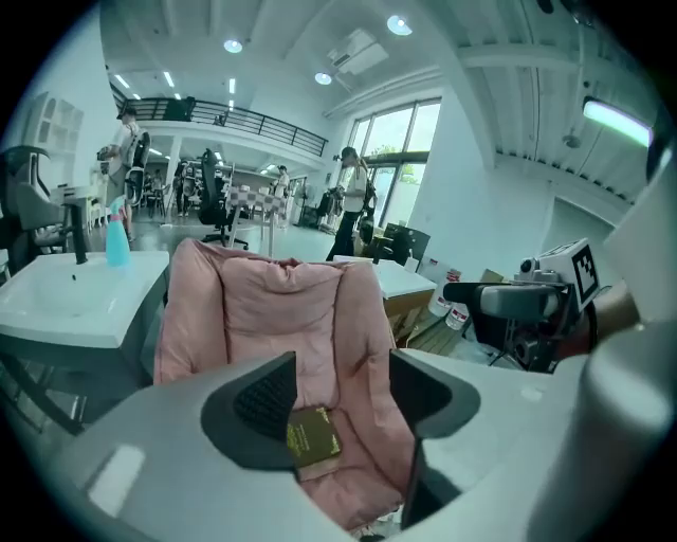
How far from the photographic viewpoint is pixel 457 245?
8.109ft

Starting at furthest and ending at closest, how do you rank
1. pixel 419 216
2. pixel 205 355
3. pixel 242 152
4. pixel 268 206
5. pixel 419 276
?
pixel 242 152 > pixel 419 216 > pixel 268 206 > pixel 419 276 > pixel 205 355

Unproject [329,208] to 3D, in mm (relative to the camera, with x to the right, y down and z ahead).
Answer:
(-391, -2182, 4917)

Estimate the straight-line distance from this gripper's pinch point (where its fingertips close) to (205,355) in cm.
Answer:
40.5

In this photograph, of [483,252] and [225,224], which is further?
[483,252]

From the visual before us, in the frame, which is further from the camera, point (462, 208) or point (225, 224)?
point (462, 208)

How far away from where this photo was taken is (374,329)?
49.2 cm

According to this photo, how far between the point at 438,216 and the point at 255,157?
6511 mm

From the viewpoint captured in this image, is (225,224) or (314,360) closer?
(314,360)

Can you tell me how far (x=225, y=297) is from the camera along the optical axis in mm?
384

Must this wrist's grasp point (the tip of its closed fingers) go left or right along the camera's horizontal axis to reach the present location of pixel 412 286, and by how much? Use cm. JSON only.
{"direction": "right", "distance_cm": 37.0}

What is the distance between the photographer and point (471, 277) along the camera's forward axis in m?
2.303

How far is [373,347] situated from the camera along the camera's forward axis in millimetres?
475

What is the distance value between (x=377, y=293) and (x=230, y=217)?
1.856 m

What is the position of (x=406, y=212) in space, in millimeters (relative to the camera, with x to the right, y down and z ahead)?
(1607, -1557, 3618)

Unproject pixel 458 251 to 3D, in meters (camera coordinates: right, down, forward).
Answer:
(2.098, -0.428, 2.468)

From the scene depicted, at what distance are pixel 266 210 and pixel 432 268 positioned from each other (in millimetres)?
2384

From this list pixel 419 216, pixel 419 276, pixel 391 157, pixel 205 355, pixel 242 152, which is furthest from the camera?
pixel 242 152

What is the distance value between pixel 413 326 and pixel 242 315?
3.378 ft

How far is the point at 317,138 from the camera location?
16.459 ft

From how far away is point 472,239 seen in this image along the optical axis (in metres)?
2.254

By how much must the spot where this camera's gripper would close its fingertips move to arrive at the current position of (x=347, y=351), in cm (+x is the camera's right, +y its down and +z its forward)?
(1.2, 20.4, 39.3)

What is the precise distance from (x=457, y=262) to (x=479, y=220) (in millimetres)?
822

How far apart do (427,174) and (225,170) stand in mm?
6360

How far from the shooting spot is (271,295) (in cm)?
42.6

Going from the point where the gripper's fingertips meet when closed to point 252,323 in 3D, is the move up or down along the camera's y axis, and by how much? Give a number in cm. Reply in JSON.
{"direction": "down", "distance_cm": 8.6}

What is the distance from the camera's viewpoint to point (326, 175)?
5.398 meters
